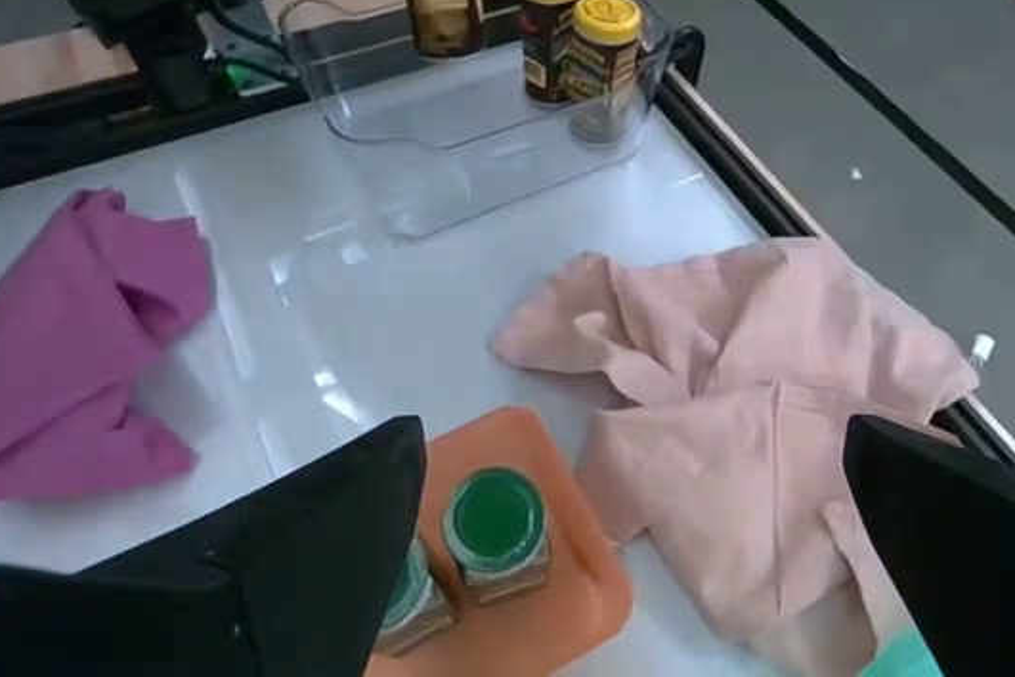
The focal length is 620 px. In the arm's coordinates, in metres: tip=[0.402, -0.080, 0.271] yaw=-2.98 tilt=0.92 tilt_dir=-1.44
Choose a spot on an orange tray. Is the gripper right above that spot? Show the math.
Orange tray: pixel (518, 637)
Where the gripper would land: (582, 633)
Offset right in the image ≈ -0.034 m
Offset up in the image ≈ -0.002 m
Image right, in the arm's axes = (cos(yaw), sin(yaw)) = (cos(-2.98), sin(-2.98)) = (-0.987, -0.161)
Image up, in the arm's axes = (-sin(yaw), cos(yaw)) = (0.161, -0.987)
Move = offset right × image right + offset up × image up = -0.034 × (-0.987, -0.161) + (-0.002) × (0.161, -0.987) = (0.033, 0.007) m
Target = tip + move = (0.402, -0.080) + (0.033, 0.007) = (0.435, -0.073) m
Length of the move = √(0.033² + 0.007²) = 0.034 m
Lined up (within 0.02 m)? 0.034 ≥ 0.02, so no
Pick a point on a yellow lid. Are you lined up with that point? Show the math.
Yellow lid: pixel (620, 20)
Where the gripper would land: (582, 633)
Offset right in the image ≈ 0.024 m
Offset up in the image ≈ 0.391 m
Image right, in the arm's axes = (cos(yaw), sin(yaw)) = (cos(-2.98), sin(-2.98)) = (-0.987, -0.161)
Image up, in the arm's axes = (-sin(yaw), cos(yaw)) = (0.161, -0.987)
Move = offset right × image right + offset up × image up = 0.024 × (-0.987, -0.161) + 0.391 × (0.161, -0.987) = (0.039, -0.390) m
Target = tip + move = (0.402, -0.080) + (0.039, -0.390) = (0.441, -0.470) m
Length of the move = √(0.039² + (-0.390)²) = 0.392 m
Lined up (within 0.02 m)? 0.392 ≥ 0.02, so no
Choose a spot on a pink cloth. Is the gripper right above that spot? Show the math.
Pink cloth: pixel (102, 293)
Where the gripper would land: (582, 633)
Offset right in the image ≈ -0.299 m
Offset up in the image ≈ 0.184 m
Image right, in the arm's axes = (cos(yaw), sin(yaw)) = (cos(-2.98), sin(-2.98)) = (-0.987, -0.161)
Image up, in the arm's axes = (-sin(yaw), cos(yaw)) = (0.161, -0.987)
Move = offset right × image right + offset up × image up = -0.299 × (-0.987, -0.161) + 0.184 × (0.161, -0.987) = (0.325, -0.133) m
Target = tip + move = (0.402, -0.080) + (0.325, -0.133) = (0.727, -0.213) m
Length of the move = √(0.325² + (-0.133)²) = 0.351 m
Lined up (within 0.02 m)? 0.351 ≥ 0.02, so no
